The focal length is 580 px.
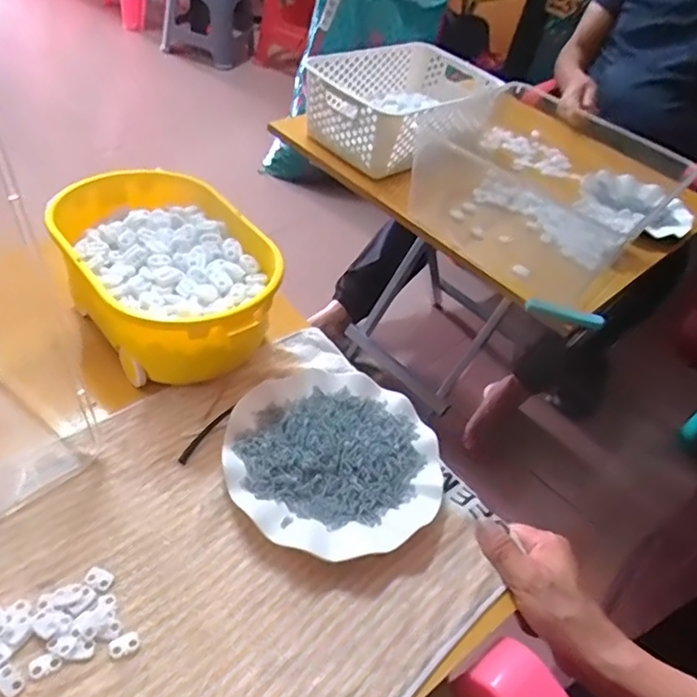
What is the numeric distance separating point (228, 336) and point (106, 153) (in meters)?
1.947

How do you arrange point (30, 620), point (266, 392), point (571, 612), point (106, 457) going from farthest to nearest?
point (266, 392) > point (106, 457) > point (571, 612) > point (30, 620)

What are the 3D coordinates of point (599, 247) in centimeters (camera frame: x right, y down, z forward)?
(37.8, -15.2, 87.4)

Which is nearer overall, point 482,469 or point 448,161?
point 448,161

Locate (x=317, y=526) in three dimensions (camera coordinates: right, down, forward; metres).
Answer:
(-0.025, 0.142, 0.463)

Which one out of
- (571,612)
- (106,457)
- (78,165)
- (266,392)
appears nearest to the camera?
(571,612)

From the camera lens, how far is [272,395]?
0.538 m

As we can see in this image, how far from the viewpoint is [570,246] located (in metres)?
0.888

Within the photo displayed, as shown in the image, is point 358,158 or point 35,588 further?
point 358,158

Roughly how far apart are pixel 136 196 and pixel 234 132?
1602 millimetres

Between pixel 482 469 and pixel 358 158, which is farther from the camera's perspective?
pixel 482 469

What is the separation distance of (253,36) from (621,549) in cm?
236.7

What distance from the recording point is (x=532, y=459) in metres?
1.306

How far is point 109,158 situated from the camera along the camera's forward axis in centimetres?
211.0

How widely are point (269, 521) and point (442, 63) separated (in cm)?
89.9

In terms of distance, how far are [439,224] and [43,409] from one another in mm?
561

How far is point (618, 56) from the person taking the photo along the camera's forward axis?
1.352m

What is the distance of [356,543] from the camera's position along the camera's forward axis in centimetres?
46.1

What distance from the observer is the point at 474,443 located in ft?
4.371

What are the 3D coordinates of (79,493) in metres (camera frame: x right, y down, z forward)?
(-0.211, 0.114, 0.455)

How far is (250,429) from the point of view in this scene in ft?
1.645

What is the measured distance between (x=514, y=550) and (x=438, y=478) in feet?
0.276

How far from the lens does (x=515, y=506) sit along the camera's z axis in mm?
1336
